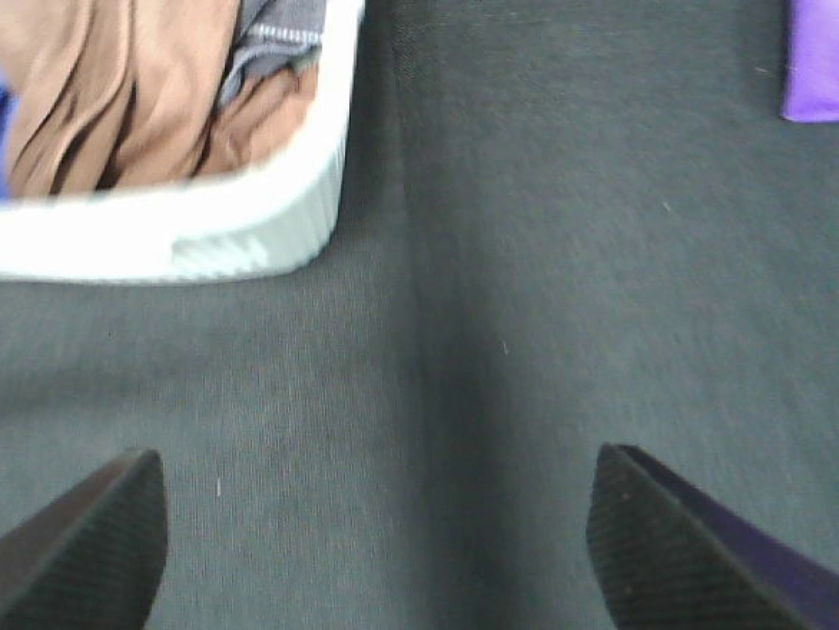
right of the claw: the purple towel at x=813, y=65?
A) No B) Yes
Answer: B
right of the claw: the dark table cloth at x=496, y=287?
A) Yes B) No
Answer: A
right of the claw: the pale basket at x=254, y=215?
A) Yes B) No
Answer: B
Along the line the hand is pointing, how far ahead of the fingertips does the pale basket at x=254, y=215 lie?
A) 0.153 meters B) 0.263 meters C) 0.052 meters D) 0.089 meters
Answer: A
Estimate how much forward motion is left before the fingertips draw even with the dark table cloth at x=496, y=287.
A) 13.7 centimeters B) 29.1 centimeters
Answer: B
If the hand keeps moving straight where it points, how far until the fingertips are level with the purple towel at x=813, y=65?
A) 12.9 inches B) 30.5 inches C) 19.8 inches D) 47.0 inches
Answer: A
